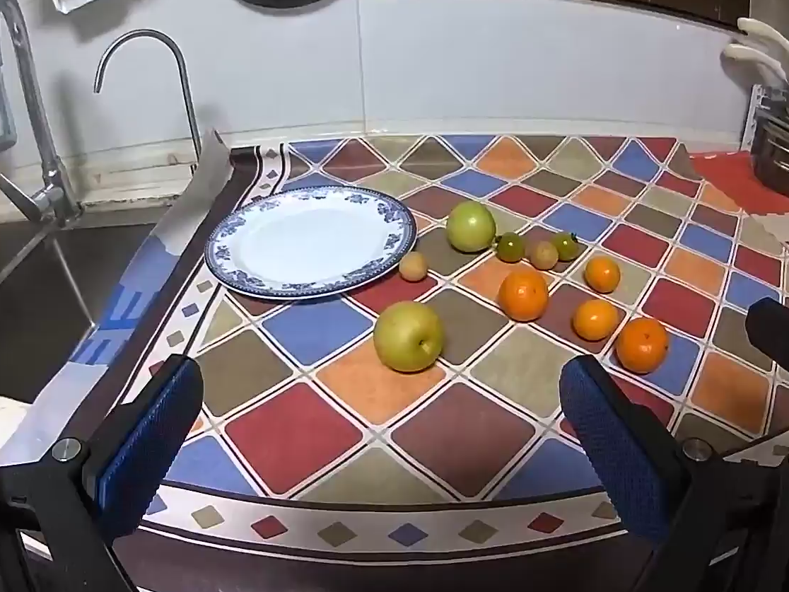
### Turn the image upside down: which of the paler green apple at x=470, y=227 or the yellow-green apple at x=408, y=337 would now appear higher?
[A] the paler green apple
[B] the yellow-green apple
B

### Would the yellow-green apple at x=408, y=337 lead if the yellow-green apple at x=408, y=337 and the paler green apple at x=470, y=227 got reeled in toward the camera together?
[A] no
[B] yes
B

### Rotate this image 180 degrees: would the yellow-green apple at x=408, y=337 then appear higher than the paler green apple at x=470, y=227?
[A] yes
[B] no
A

